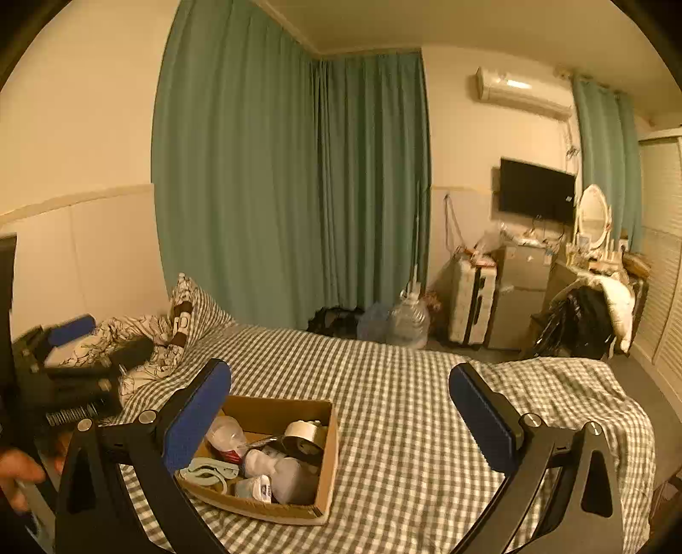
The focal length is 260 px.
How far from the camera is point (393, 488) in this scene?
0.318m

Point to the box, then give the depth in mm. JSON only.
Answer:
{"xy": [328, 464], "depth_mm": 299}

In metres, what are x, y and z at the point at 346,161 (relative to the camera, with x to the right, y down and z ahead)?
(0.049, -1.073, 2.092)

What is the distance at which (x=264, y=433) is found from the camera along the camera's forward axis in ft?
1.436

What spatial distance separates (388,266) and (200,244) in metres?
1.616

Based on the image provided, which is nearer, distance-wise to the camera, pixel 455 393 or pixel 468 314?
pixel 455 393

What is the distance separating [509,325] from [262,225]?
1.807 m

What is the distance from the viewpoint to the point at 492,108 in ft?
4.989

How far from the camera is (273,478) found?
1.010ft

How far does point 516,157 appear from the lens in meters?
1.588

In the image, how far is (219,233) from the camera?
1119mm

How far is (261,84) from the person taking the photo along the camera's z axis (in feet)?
3.843

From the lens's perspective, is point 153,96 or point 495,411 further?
point 153,96

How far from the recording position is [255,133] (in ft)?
4.084

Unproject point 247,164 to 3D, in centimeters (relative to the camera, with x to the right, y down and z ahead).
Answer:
(-49.3, -64.9, 123.2)

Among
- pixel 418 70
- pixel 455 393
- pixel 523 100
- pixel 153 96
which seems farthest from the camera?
pixel 418 70

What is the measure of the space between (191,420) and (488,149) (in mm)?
2317

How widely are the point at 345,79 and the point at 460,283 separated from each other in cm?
200.2
